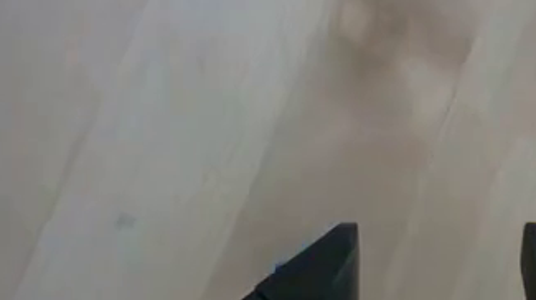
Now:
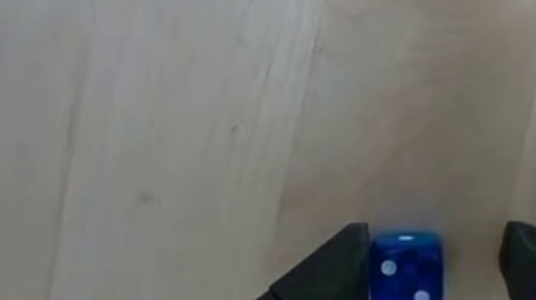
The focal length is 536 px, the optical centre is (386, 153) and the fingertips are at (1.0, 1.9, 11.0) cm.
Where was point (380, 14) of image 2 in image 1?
[325, 112]
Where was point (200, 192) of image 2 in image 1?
[168, 223]
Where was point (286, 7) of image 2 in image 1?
[259, 98]
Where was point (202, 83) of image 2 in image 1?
[187, 142]
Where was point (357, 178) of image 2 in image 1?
[293, 226]
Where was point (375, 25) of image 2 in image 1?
[320, 119]
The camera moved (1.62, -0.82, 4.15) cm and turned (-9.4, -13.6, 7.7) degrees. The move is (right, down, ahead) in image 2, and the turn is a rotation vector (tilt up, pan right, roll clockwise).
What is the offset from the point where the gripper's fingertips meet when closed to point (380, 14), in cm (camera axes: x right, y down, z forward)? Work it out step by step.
In image 1: (325, 112)
Lens distortion: small
With the camera's turn undone = (325, 112) rotated by (9.4, 13.6, -7.7) degrees = (442, 22)
Parallax in x = 442 - 380 = 62 px
Pixels from centre = 442 - 386 = 56 px
Depth = (focal length * move right - pixels from centre * move ahead) / parallax = (536 * 1.62 - 56 * 4.15) / 62 = (868.32 - 232.4) / 62 = 635.92 / 62 = 10.3 cm
Right of the camera = (x - centre x) * depth / focal length = (380 - 386) * 10.3 / 536 = -0.1 cm
Down from the camera = (y - centre y) * depth / focal length = (14 - 153) * 10.3 / 536 = -2.7 cm
From the fingertips = (right, down, depth) - fingertips = (-0.1, -2.7, 10.3) - (1.0, 1.9, 11.0) = (-1.1, -4.6, -0.7) cm
Between the fingers? no
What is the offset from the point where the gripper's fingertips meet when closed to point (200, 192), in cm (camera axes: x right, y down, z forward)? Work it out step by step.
In image 1: (168, 223)
Lens distortion: small
With the camera's turn undone = (168, 223) rotated by (9.4, 13.6, -7.7) degrees = (312, 151)
Parallax in x = 312 - 200 = 112 px
Pixels from centre = 312 - 386 = -74 px
Depth = (focal length * move right - pixels from centre * move ahead) / parallax = (536 * 1.62 - (-74) * 4.15) / 112 = (868.32 - (-307.1)) / 112 = 1175.42 / 112 = 10.5 cm
Right of the camera = (x - centre x) * depth / focal length = (200 - 386) * 10.5 / 536 = -3.6 cm
Down from the camera = (y - centre y) * depth / focal length = (192 - 153) * 10.5 / 536 = 0.8 cm
From the fingertips = (right, down, depth) - fingertips = (-3.6, 0.8, 10.5) - (1.0, 1.9, 11.0) = (-4.6, -1.1, -0.5) cm
Between the fingers? maybe
